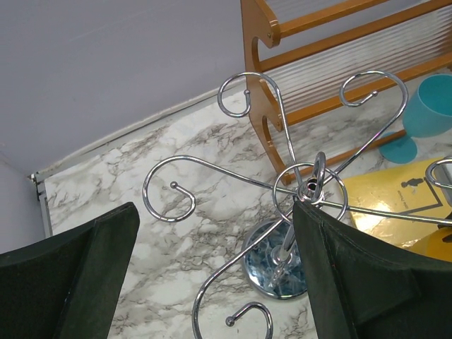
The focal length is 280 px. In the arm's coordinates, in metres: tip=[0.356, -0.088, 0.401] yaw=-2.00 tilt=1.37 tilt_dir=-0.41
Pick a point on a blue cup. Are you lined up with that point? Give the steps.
Blue cup: at (427, 114)
Spot straight below the gripper: (247, 287)
Offset right in the picture ~ 0.293 m
Offset up in the picture ~ 0.220 m
Picture right, in the arm's axes = (cos(yaw), sin(yaw)) = (cos(-2.00), sin(-2.00)) = (-0.416, -0.909)
Picture up, in the arm's axes = (-sin(yaw), cos(yaw)) = (0.909, -0.416)
Move = offset right * picture right + offset up * picture up = 0.293 * (-0.416, -0.909) + 0.220 * (0.909, -0.416) = (0.078, -0.358) m
Target = tip + move = (0.356, -0.088) + (0.078, -0.358) = (0.434, -0.446) m
Length of the move = sqrt(0.078**2 + (-0.358)**2) = 0.366 m
Lined up (within 0.02 m)? 0.366 >= 0.02, so no
